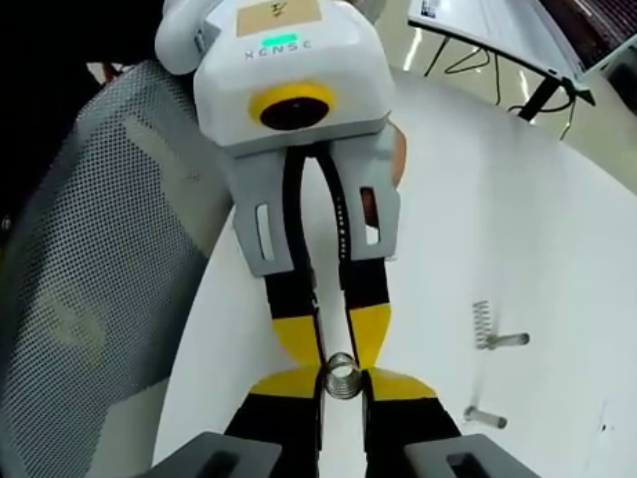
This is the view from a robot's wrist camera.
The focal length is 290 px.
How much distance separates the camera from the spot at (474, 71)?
about 1607 millimeters

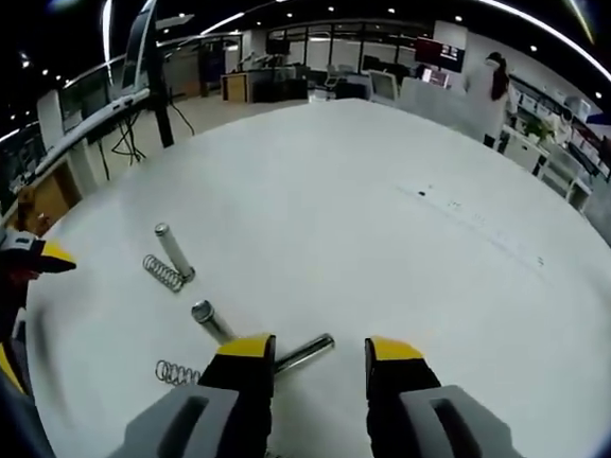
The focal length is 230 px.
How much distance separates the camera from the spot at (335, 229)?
about 223 millimeters

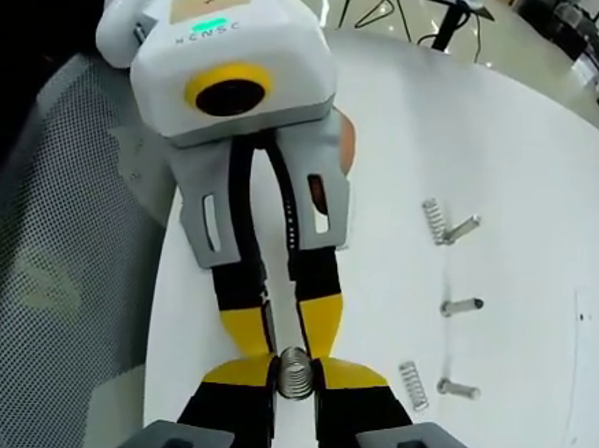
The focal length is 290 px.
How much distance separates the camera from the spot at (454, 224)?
about 304 millimeters

